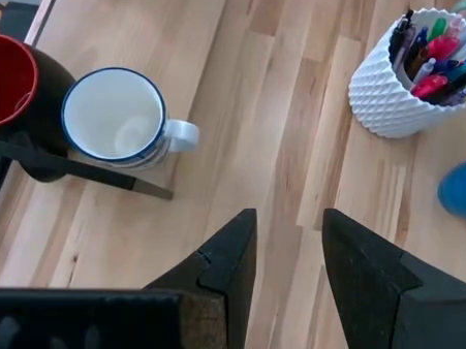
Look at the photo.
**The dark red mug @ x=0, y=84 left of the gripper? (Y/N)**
Y

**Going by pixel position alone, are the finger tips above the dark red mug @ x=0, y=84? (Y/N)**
N

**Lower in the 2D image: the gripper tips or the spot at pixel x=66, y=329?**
the spot at pixel x=66, y=329

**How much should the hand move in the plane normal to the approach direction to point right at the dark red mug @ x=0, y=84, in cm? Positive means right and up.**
(-26.7, 2.1)

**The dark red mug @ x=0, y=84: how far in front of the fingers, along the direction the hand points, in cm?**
23.2

